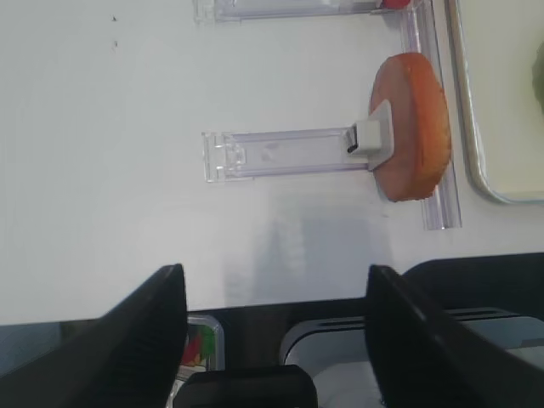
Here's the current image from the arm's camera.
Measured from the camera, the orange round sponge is 0.232 m away.
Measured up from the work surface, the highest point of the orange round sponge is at 0.100 m.
